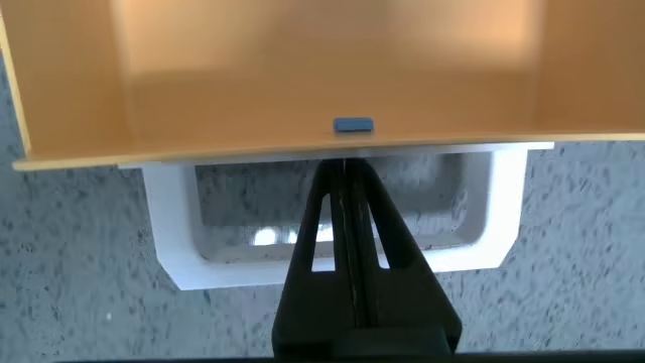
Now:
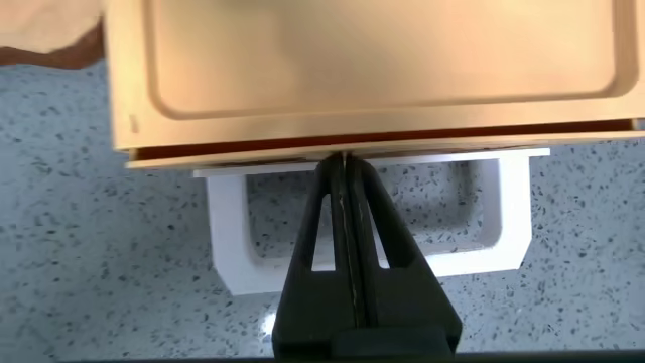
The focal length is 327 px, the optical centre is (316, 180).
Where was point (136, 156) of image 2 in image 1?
moved
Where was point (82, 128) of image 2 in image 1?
out of view
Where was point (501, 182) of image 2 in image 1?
moved
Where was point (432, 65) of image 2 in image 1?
out of view
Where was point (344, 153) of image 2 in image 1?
on the gripper
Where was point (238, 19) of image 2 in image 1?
out of view
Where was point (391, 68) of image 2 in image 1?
out of view
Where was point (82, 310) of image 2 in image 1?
out of view
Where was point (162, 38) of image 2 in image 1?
out of view
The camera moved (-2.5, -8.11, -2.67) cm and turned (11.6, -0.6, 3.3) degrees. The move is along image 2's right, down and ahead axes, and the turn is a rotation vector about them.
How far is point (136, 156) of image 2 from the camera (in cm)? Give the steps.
In image 1: it moved, so can't triangulate
Depth by eye ≈ 10.7 cm
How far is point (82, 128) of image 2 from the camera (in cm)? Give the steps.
In image 1: out of view, so can't triangulate
Depth by eye ≈ 17.5 cm
